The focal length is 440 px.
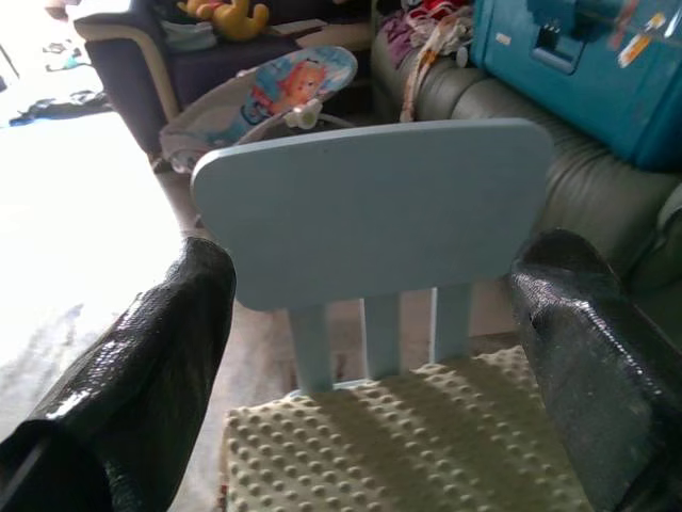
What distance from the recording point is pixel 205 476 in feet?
2.640

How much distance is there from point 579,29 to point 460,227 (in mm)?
529

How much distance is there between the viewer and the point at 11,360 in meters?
0.995

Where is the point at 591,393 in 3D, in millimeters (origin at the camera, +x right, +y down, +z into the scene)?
(39, 22, 69)

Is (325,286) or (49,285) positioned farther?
(49,285)

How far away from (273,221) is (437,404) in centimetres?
30.1

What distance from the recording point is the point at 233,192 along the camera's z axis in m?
0.425

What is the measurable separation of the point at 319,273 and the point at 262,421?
0.201 m

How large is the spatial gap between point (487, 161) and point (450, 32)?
2.751ft

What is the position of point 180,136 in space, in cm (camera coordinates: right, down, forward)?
(-51.6, -37.1, 133.4)

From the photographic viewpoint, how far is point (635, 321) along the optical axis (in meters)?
0.069

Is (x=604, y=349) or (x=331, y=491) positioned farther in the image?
(x=331, y=491)

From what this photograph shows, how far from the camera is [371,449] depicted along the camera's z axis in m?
0.500

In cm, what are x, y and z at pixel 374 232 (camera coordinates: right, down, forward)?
(2.9, -2.6, 47.1)

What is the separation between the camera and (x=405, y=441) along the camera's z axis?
0.505 m

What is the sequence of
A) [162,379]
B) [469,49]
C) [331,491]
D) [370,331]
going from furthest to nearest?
1. [469,49]
2. [370,331]
3. [331,491]
4. [162,379]

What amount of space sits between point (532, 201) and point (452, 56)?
31.59 inches

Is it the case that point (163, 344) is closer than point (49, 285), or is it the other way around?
point (163, 344)

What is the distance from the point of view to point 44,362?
988 millimetres

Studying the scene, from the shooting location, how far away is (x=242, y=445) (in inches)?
20.24

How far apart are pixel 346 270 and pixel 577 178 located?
508mm

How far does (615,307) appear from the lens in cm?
7.2

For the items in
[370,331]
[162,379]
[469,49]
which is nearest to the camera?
[162,379]
